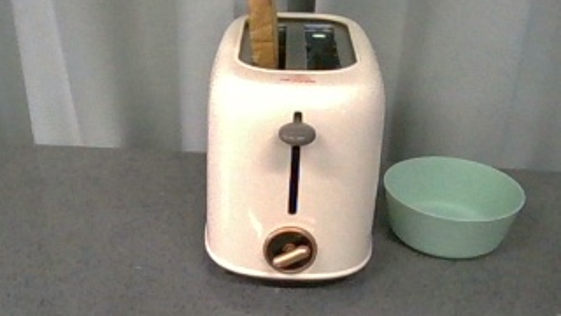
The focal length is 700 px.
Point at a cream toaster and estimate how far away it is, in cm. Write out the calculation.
Position in the image: (295, 130)
Opposite edges: (207, 143), (379, 150)
Size in the image = sqrt((379 - 207)**2 + (150 - 143)**2) = 172 px
Actual size ~ 12.2 cm
Distance from the camera = focal length * actual size / size in the image = 700 * 12.2 / 172 = 49.7 cm
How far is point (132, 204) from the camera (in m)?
0.68
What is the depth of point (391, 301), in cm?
54.4
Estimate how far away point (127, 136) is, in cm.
78.3
